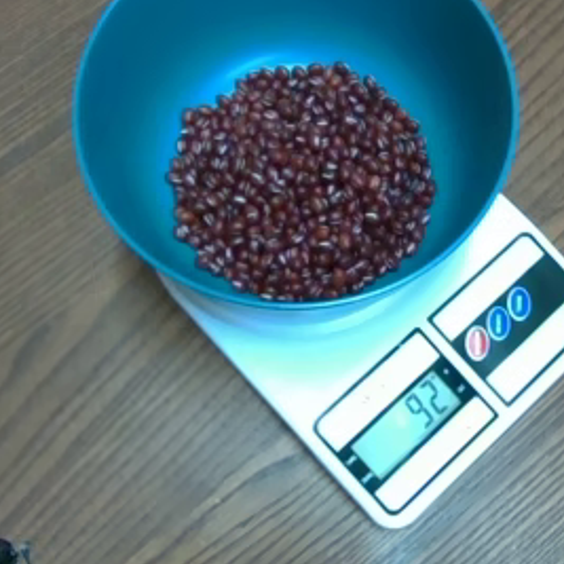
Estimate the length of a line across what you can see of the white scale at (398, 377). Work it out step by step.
Actual size ≈ 14.9 cm
Edge pixels: (278, 411), (510, 204)
Apparent size = √((510 − 278)² + (411 − 204)²) = 311 px
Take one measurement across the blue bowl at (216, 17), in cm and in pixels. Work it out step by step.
Actual size ≈ 16.3 cm
Edge pixels: (74, 132), (516, 132)
Apparent size = 516 − 74 = 442 px
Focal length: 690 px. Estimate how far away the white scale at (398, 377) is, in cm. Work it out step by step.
Distance = focal length × actual size / apparent size = 690 × 14.9 / 311 = 33.1 cm
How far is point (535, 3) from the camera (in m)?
0.40
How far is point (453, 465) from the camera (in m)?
0.31
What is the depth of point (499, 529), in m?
0.32
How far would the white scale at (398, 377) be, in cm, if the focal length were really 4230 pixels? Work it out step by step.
Distance = focal length × actual size / apparent size = 4230 × 14.9 / 311 = 202.7 cm
